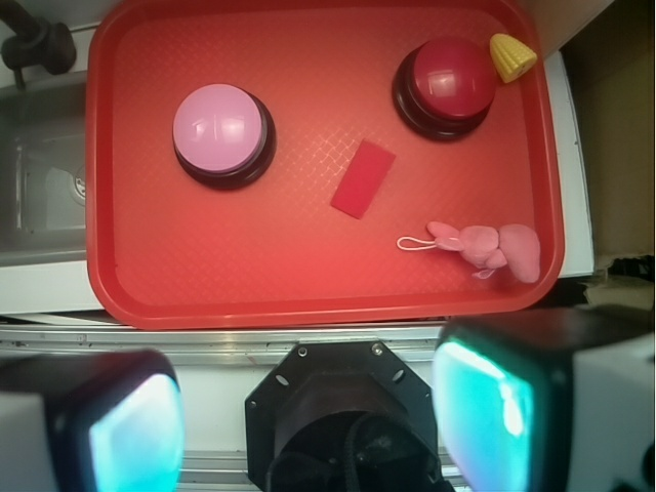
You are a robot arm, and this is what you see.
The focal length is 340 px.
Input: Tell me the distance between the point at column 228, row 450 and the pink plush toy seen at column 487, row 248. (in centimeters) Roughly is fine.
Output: roughly 28 centimeters
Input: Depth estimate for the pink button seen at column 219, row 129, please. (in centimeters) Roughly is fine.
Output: roughly 27 centimeters
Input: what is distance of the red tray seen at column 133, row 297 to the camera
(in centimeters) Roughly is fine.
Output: roughly 29 centimeters
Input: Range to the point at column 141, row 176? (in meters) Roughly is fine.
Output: roughly 0.30 meters
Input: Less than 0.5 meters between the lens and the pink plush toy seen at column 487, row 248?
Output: yes
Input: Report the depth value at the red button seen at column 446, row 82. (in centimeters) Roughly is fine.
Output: roughly 26 centimeters
